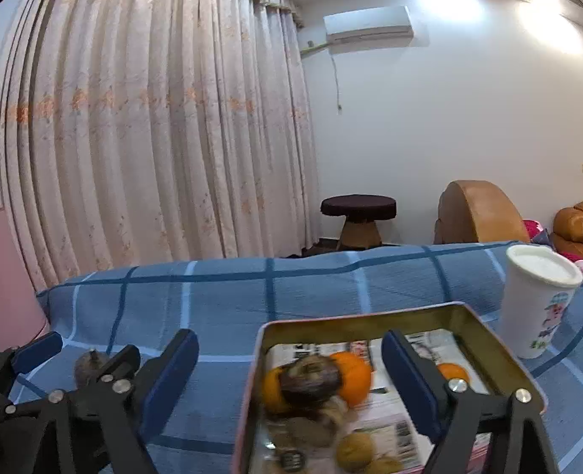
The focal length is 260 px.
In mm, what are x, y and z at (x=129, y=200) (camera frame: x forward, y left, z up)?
(1026, 741, 186)

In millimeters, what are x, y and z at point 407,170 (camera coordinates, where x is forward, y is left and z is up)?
(2194, -1075, 639)

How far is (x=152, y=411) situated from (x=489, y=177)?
102.93 inches

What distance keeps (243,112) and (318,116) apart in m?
1.064

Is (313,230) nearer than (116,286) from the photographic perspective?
No

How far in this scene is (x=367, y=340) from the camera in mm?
230

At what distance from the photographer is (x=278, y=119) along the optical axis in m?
1.979

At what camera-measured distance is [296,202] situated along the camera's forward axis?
2.272 m

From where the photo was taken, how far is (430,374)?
7.4 centimetres

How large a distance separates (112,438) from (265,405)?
0.486 ft

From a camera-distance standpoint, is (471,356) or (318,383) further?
(471,356)

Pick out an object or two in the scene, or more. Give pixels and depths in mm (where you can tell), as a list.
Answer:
- white paper cup (537, 301)
- dark fruit (310, 380): 136 mm
- pink metal tin (503, 383)

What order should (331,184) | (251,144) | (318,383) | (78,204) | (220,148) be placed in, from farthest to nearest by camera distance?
(331,184), (251,144), (220,148), (78,204), (318,383)

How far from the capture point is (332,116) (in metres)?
2.336

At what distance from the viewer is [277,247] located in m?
2.115

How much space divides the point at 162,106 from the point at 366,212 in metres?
1.548

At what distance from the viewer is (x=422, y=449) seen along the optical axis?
0.380 ft

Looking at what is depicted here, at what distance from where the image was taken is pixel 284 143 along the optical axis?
2070mm
